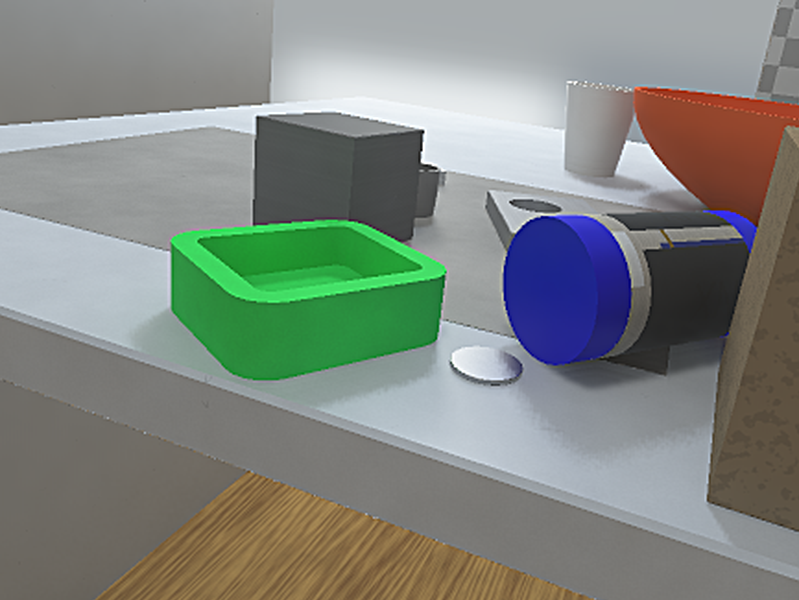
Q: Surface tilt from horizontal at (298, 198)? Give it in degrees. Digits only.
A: 90
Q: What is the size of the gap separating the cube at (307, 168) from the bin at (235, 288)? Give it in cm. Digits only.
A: 2.0
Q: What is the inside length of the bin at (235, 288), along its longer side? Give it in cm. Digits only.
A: 6.4
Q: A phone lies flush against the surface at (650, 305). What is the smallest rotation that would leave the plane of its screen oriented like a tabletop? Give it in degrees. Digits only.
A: 84
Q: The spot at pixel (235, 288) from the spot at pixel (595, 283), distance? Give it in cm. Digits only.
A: 11.3
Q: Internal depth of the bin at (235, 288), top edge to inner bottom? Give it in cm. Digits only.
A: 1.7
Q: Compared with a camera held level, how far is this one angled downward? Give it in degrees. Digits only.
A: 22
